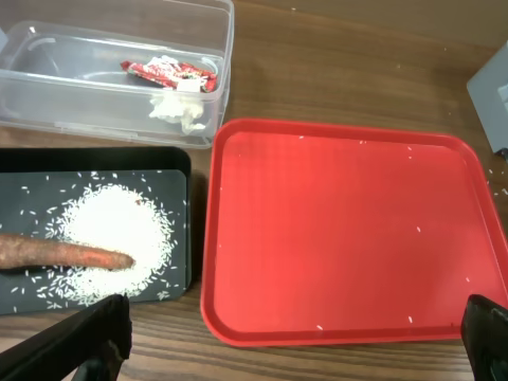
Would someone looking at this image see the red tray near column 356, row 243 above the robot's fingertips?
yes
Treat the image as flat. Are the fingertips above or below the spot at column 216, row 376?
above
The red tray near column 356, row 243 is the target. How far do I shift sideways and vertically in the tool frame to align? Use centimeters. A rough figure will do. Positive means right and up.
[7, -19]
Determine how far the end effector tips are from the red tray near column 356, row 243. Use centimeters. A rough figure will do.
36
